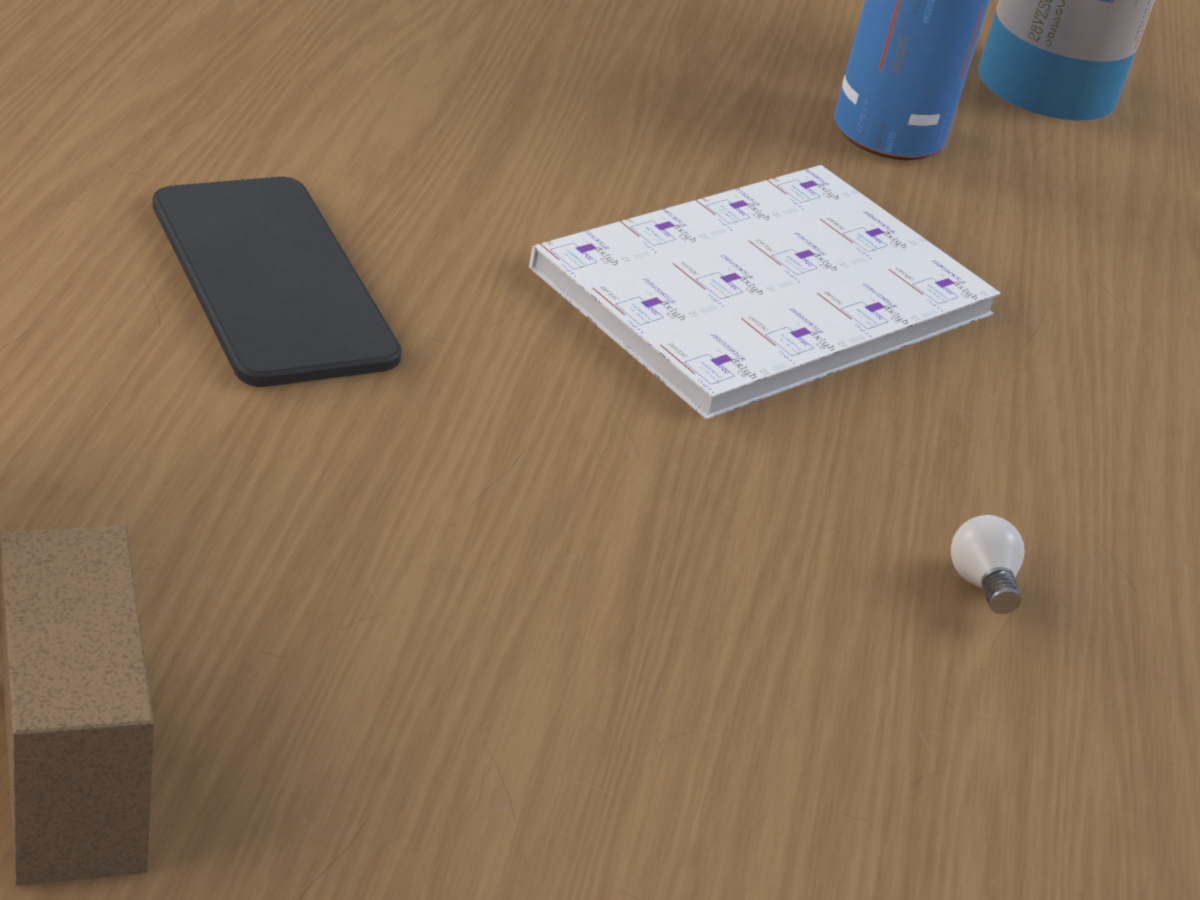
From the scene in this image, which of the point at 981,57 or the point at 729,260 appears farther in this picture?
the point at 981,57

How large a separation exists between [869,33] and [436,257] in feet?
0.964

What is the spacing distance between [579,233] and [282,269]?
0.151 m

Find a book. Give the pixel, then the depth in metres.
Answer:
(761,287), 0.973 metres

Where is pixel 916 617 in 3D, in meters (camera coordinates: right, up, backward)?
(0.130, -0.069, -0.819)

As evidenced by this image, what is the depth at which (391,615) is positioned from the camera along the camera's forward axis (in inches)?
30.22

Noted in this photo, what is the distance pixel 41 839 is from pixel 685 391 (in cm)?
38.6

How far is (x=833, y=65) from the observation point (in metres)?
1.211

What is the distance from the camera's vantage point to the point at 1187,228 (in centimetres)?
112.3

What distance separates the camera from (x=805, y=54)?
1217mm

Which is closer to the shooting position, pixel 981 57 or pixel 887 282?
pixel 887 282

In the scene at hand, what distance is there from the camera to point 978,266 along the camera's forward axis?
105.1 cm

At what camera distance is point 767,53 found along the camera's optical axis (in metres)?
1.209

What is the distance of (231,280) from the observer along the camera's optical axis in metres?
0.912

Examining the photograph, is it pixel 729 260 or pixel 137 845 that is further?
pixel 729 260

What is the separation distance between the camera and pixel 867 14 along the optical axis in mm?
1098

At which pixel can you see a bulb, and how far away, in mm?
(990, 559), 820 mm

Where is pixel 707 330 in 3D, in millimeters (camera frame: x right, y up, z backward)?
(50, 56, -935)

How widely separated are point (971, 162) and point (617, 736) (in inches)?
20.82
